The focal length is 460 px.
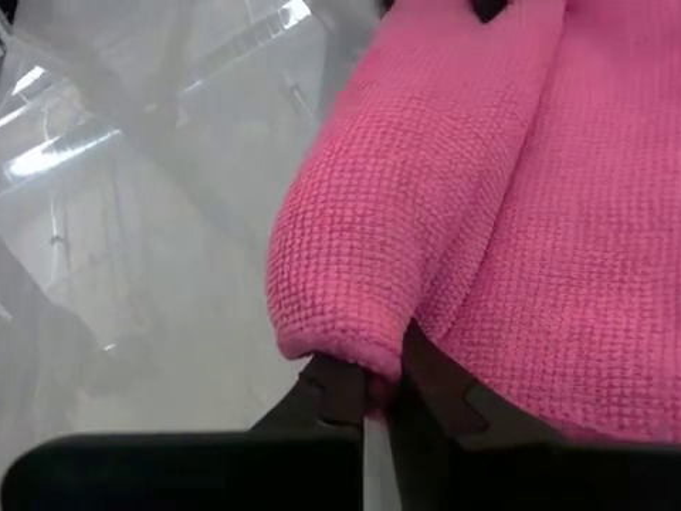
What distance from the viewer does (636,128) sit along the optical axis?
0.408 ft

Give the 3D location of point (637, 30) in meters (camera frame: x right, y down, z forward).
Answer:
(0.091, -0.069, 0.140)

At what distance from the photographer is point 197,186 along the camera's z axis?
18.1 centimetres

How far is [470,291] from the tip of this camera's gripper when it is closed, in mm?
26

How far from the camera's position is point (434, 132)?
117mm

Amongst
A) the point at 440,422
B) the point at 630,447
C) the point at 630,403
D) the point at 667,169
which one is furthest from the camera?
the point at 667,169

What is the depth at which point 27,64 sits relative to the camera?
0.321m

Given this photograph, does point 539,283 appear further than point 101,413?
No

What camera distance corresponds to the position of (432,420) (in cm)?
6.6

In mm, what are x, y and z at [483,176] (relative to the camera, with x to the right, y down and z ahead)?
(37, -21, 120)

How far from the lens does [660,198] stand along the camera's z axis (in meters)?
0.111

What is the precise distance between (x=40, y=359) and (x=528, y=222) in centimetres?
17.4

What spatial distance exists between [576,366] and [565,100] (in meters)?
0.083

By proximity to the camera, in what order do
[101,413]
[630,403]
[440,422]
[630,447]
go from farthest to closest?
[101,413], [630,403], [440,422], [630,447]

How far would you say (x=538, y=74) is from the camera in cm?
13.9

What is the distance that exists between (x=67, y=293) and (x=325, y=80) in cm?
13.3

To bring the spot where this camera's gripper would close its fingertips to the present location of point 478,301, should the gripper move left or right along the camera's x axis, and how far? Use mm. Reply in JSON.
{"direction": "right", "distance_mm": 25}

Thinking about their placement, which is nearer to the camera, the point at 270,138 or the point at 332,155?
the point at 332,155

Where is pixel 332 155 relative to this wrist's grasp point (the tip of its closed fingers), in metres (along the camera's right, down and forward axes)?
(-0.012, -0.043, 0.001)

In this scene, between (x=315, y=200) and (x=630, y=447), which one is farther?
(x=315, y=200)

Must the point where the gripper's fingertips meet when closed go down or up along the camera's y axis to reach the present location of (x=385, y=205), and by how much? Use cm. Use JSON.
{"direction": "up", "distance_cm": 3.0}

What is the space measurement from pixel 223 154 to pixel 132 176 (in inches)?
1.94

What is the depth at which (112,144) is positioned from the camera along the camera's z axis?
0.224m

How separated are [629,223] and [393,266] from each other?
0.198ft

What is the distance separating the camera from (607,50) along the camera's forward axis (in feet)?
0.461

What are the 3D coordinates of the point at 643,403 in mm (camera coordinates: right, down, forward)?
(60, 29, 89)

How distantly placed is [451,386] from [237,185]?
0.125m
